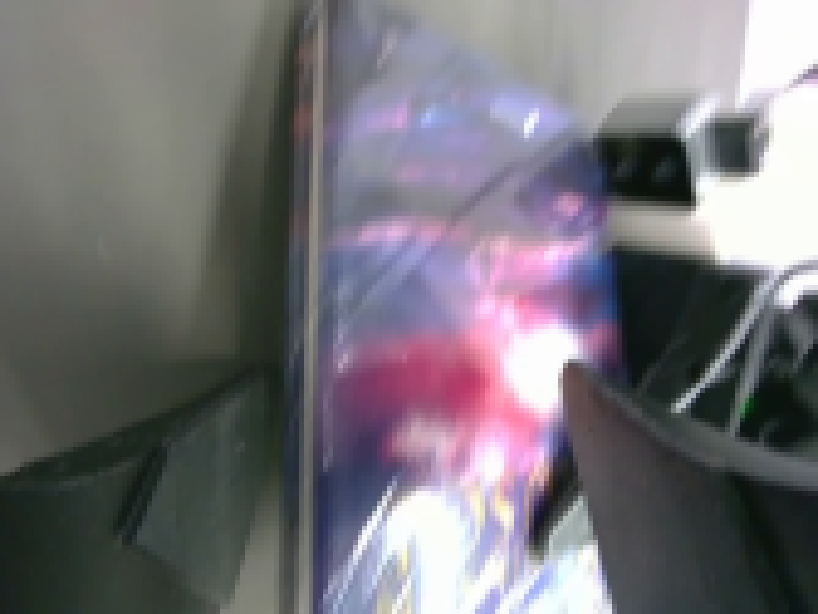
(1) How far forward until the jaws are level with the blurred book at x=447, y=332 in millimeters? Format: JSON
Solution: {"result_mm": 7}
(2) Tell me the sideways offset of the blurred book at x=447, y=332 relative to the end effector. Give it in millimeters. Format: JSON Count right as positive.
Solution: {"right_mm": 8}
